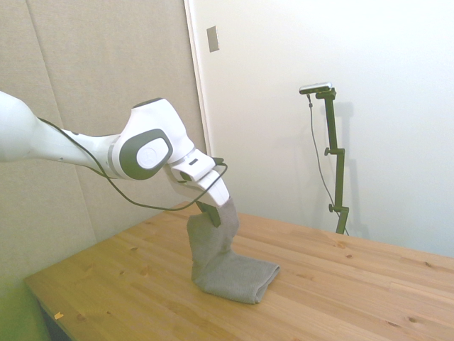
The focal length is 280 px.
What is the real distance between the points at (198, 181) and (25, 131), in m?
0.303
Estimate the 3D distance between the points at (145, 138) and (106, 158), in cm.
9.3
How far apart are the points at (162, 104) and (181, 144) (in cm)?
8.9
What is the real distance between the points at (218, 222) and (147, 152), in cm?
28.6
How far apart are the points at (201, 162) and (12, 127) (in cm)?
32.0
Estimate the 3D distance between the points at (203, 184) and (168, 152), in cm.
9.6
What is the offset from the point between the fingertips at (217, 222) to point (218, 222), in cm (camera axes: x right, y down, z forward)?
0.2, -0.3, -0.9
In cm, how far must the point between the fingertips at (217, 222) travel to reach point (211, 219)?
2.8
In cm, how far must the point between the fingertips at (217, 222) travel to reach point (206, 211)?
5.1
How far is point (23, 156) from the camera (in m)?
0.433
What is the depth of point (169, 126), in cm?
56.8
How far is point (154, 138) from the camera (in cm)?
53.1
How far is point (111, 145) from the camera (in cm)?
53.9
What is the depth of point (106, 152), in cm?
54.7
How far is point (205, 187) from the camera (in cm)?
57.9
